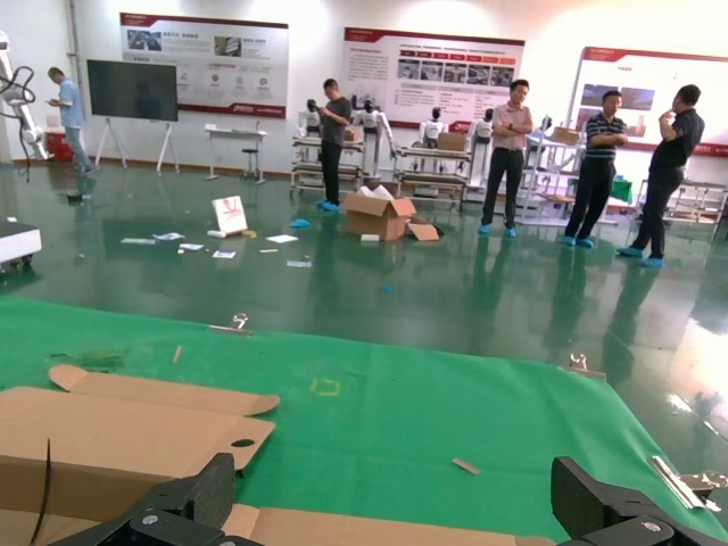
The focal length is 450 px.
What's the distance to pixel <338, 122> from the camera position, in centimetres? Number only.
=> 448.6
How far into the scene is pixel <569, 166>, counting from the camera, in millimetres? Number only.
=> 4866
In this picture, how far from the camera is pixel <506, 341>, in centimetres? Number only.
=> 234.3
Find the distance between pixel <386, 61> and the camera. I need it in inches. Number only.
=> 198.1
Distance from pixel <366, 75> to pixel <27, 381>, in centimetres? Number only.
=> 516.5
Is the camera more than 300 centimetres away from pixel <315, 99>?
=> yes
